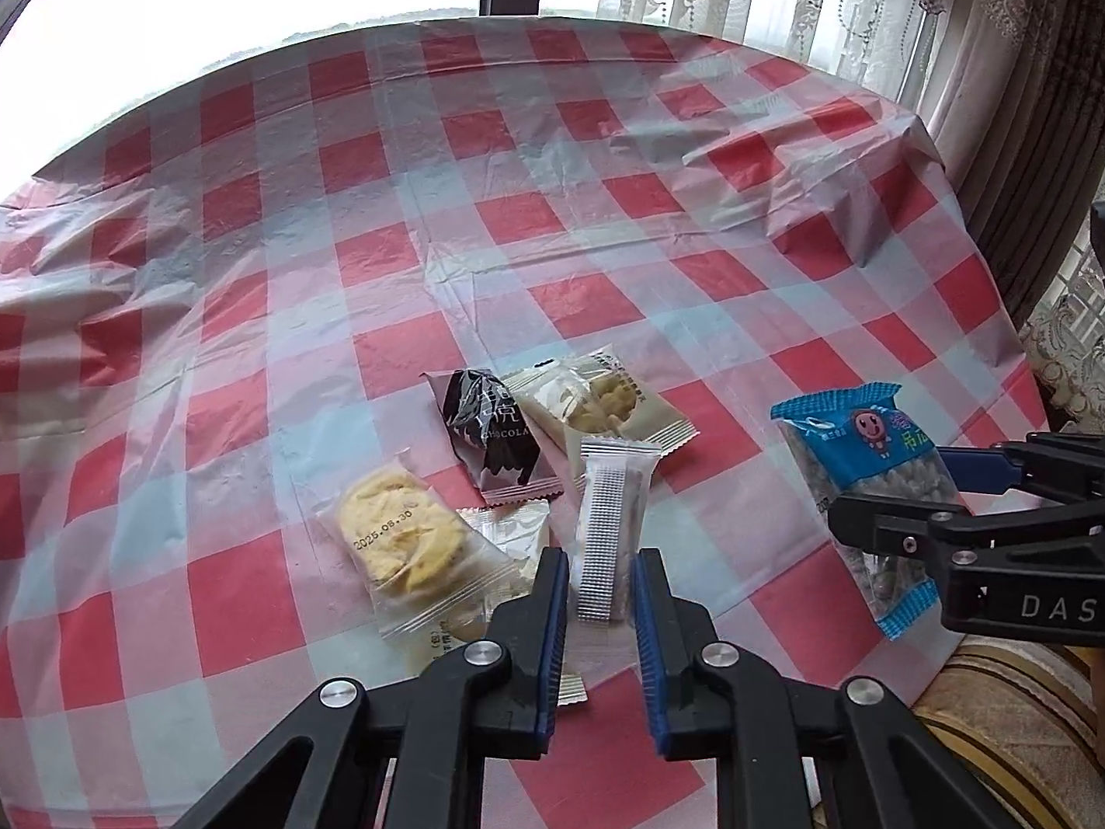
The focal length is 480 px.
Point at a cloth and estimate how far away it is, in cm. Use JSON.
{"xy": [223, 295], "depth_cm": 26.1}
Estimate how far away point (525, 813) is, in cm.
12.7
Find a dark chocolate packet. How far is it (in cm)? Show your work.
Position in the image: (490, 436)
Opposite edges: (456, 453), (523, 415)
Size in pixels = sqrt((523 - 456)^2 + (453 - 415)^2) = 77 px
Physical size ≈ 3.4 cm
Depth = focal length * physical size / size in pixels = 480 * 3.4 / 77 = 21.2 cm
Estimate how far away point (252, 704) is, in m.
0.129
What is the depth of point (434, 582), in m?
0.148
